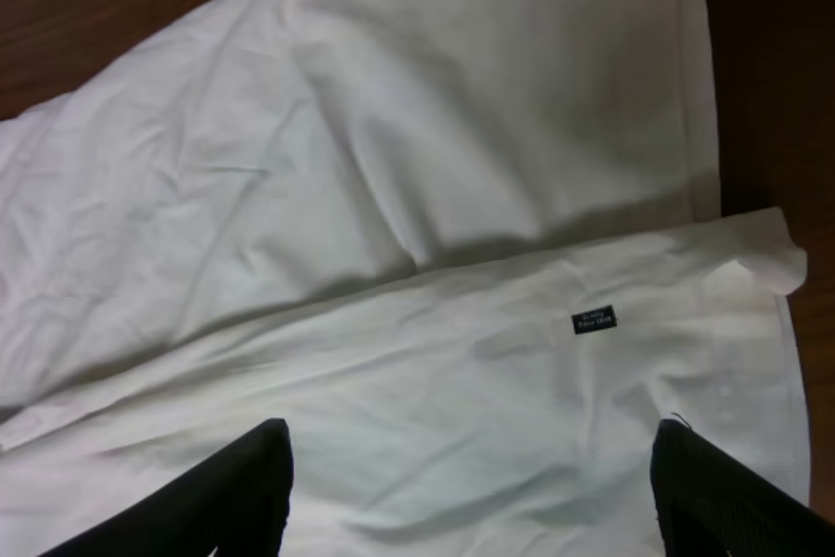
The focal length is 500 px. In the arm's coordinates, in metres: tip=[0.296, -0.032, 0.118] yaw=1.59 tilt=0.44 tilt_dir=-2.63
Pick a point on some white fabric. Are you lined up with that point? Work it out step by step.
White fabric: pixel (472, 416)
Going straight down, the gripper lands at: (535, 343)
Gap right in the picture ≈ -0.029 m
Gap up in the picture ≈ -0.035 m
Picture right, in the arm's axes = (cos(yaw), sin(yaw)) = (cos(1.59), sin(1.59)) = (-0.019, 1.000)
Picture up, in the arm's axes = (-sin(yaw), cos(yaw)) = (-1.000, -0.019)
Move = gap right × picture right + gap up × picture up = -0.029 × (-0.019, 1.000) + (-0.035) × (-1.000, -0.019) = (0.036, -0.028) m
Target = tip + move = (0.296, -0.032) + (0.036, -0.028) = (0.332, -0.060) m
Distance to move = √(0.036² + (-0.028)²) = 0.046 m
Lined up (within 0.02 m)? 0.046 ≥ 0.02, so no
